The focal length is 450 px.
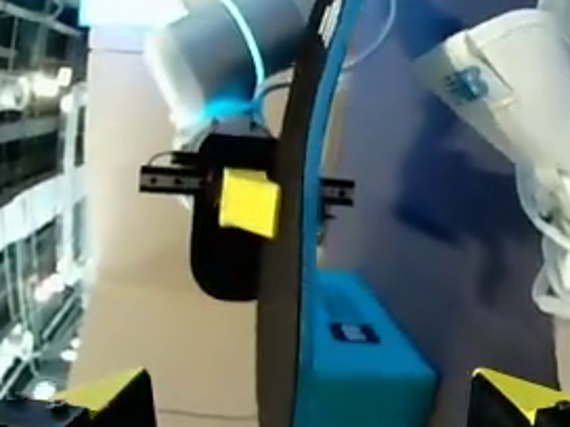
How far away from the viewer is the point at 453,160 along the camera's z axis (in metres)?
0.46

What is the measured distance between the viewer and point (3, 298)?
530.2 cm

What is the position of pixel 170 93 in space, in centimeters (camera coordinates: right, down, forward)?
(-11.4, -11.8, 41.8)

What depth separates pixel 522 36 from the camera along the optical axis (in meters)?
0.12

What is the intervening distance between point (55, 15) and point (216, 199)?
23.544ft

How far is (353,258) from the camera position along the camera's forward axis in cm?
81.1

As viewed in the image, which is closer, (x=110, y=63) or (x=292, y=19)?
(x=292, y=19)

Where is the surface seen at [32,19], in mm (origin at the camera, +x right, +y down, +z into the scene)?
(-3745, -2802, 5287)

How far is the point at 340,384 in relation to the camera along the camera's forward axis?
0.41 meters

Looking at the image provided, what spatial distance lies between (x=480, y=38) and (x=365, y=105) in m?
0.74

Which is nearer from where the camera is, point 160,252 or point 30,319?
point 160,252

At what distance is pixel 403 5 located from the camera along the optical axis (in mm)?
665

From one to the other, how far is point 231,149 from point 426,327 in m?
0.33

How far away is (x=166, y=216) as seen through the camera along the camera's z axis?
2.55 metres

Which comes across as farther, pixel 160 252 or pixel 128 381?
pixel 160 252

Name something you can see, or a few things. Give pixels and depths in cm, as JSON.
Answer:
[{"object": "shoebox lid", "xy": [311, 160], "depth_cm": 14.0}]

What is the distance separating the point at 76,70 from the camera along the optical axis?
20.629 ft

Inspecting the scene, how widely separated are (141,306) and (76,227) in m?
4.92
